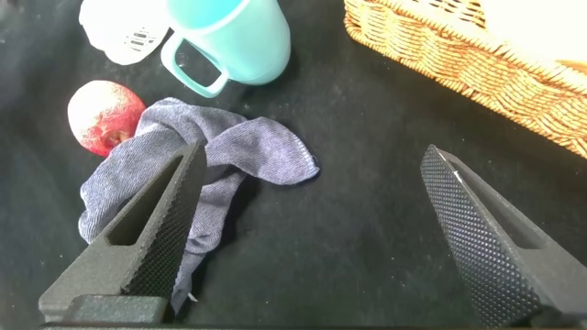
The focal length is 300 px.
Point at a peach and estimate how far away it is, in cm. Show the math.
Position in the image: (105, 117)
Opposite edges: (75, 136), (132, 92)
Apparent span = sqrt((132 - 75)**2 + (136 - 92)**2) = 72 px
Real span ~ 6.6 cm
Depth = focal length * real span / apparent span = 300 * 6.6 / 72 = 27.5 cm
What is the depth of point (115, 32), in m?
0.34
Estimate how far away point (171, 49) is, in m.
0.22
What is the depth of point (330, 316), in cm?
22.6
